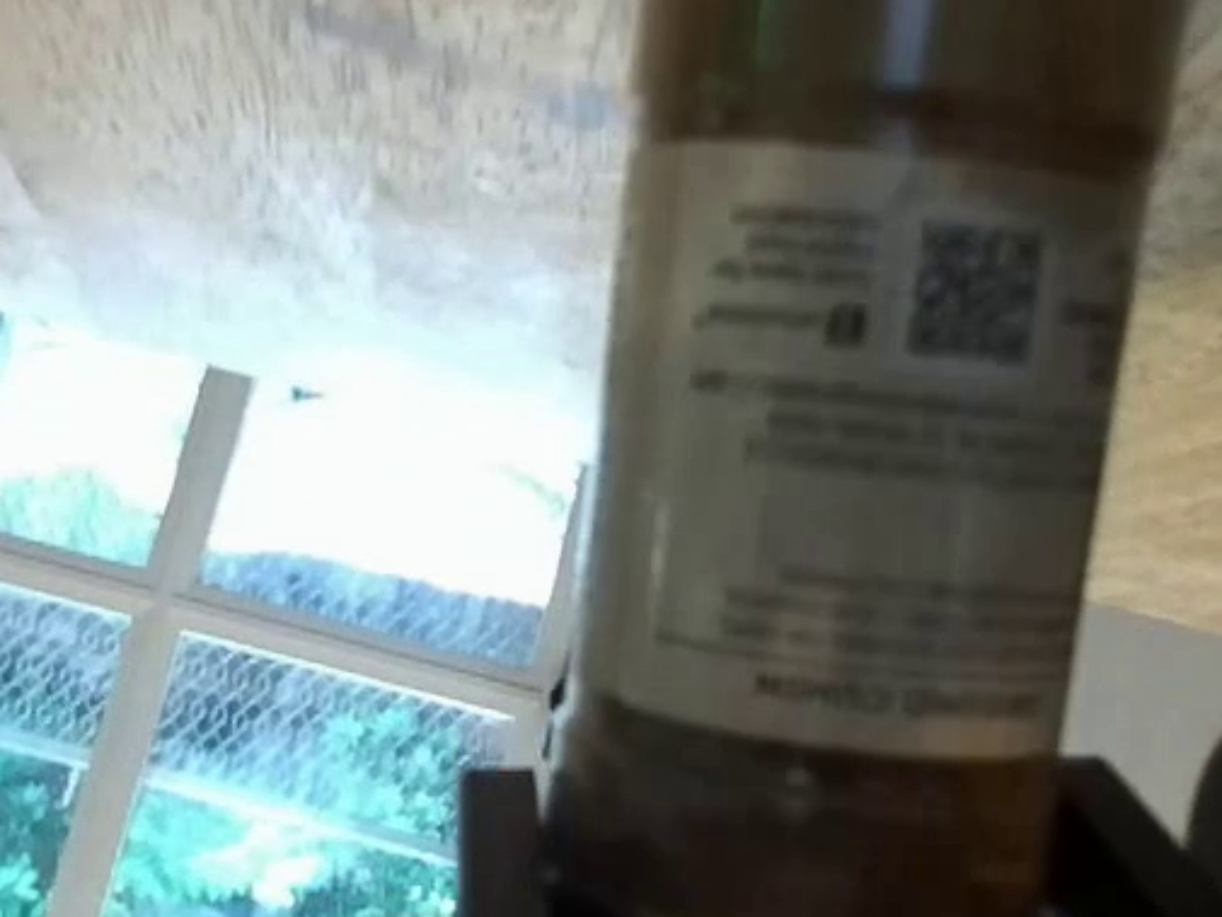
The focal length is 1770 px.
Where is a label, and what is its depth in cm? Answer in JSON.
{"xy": [872, 296], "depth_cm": 12.9}
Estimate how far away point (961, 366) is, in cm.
13.0
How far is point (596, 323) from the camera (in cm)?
32.0
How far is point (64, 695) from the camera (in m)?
1.927
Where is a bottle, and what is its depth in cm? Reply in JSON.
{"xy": [903, 66], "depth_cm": 12.7}
